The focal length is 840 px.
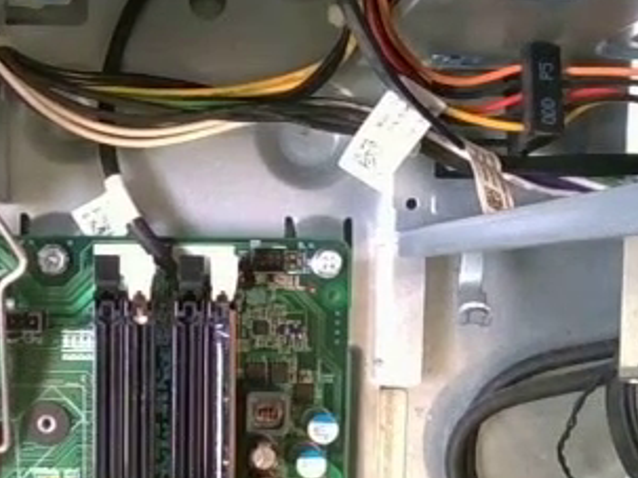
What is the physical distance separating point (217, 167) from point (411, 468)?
10.3 cm

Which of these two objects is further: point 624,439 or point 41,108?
point 624,439

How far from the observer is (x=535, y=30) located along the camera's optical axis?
0.208 m

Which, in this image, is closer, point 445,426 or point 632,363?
point 632,363

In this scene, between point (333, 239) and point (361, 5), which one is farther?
point (333, 239)

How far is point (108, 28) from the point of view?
0.228 meters

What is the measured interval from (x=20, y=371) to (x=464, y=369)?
12.6 centimetres

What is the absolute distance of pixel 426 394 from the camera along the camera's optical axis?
0.806 feet

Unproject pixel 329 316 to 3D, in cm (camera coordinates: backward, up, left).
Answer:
(-22.6, -2.1, -0.3)

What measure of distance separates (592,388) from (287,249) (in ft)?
0.301

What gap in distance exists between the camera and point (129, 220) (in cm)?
21.5

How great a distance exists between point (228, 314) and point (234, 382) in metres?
0.020

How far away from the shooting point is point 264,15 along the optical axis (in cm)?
23.7

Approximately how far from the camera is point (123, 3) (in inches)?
9.02

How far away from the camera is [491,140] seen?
0.220 meters

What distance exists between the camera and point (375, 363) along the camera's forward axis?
235 millimetres

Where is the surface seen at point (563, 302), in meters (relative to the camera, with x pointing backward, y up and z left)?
(-0.253, -0.019, -0.069)

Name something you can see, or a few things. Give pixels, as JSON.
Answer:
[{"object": "nearby cables", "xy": [466, 468]}]
